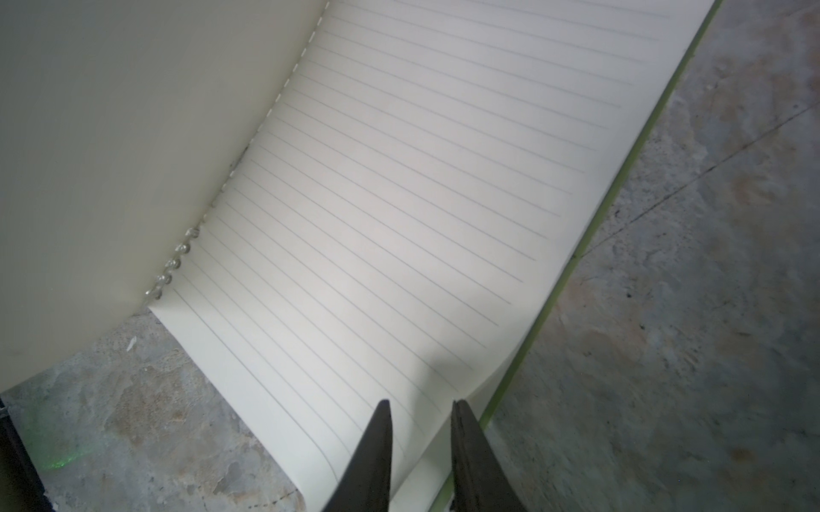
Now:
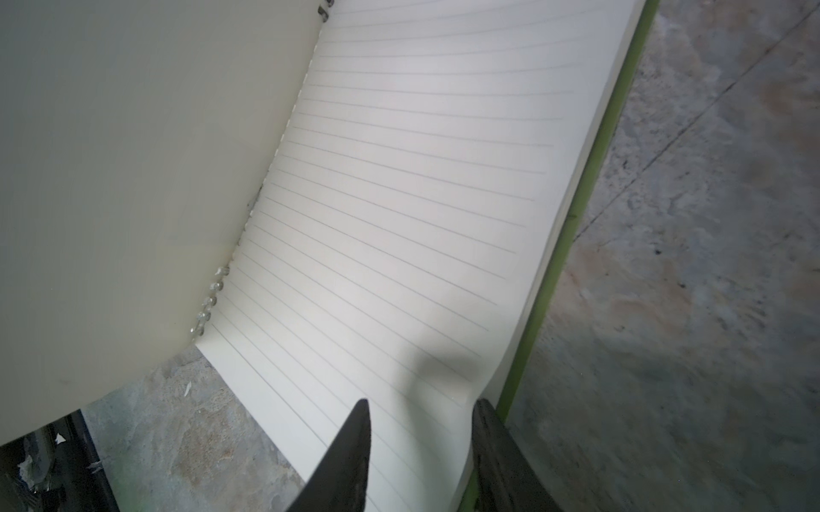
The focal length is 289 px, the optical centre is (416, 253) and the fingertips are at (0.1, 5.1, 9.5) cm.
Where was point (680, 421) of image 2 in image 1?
[619, 434]
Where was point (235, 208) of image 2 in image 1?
[217, 169]
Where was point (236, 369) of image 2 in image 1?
[198, 337]
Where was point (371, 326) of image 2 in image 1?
[365, 323]
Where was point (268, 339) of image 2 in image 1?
[242, 314]
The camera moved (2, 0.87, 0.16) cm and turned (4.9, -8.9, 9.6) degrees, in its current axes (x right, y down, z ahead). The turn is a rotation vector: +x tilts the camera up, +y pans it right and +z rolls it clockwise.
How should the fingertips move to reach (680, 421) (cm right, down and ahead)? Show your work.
Match in image 1: (619, 434)
Lens distortion: small
With the camera's turn undone = (619, 434) rotated by (-4.9, 8.9, -9.6) degrees = (749, 452)
Disparity in x = 749 - 680 = 69 px
Pixels from centre = 749 - 416 = 333 px
Depth = (focal length * move right - pixels from centre * move ahead) / disparity = (289 * 2 - 333 * 0.16) / 69 = (578 - 53.28) / 69 = 524.72 / 69 = 7.6 cm
Right of the camera ~ 7.0 cm
Down from the camera ~ 4.2 cm
Offset = (right, down, depth) - fingertips = (7.0, 4.2, 7.6) - (0.1, 5.1, 9.5) = (6.9, -0.9, -1.9) cm
Between the fingers? no
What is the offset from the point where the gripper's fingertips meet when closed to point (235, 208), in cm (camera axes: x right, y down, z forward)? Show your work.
Match in image 1: (217, 169)
Lens distortion: small
With the camera's turn undone = (217, 169) rotated by (-4.9, 8.9, -9.6) degrees = (272, 228)
Disparity in x = 272 - 235 = 37 px
Pixels from centre = 272 - 416 = -144 px
Depth = (focal length * move right - pixels from centre * move ahead) / disparity = (289 * 2 - (-144) * 0.16) / 37 = (578 - (-23.04)) / 37 = 601.04 / 37 = 16.2 cm
Right of the camera ~ -10.2 cm
Down from the camera ~ -2.3 cm
Offset = (right, down, depth) - fingertips = (-10.2, -2.3, 16.2) - (0.1, 5.1, 9.5) = (-10.3, -7.4, 6.7) cm
Between the fingers? no
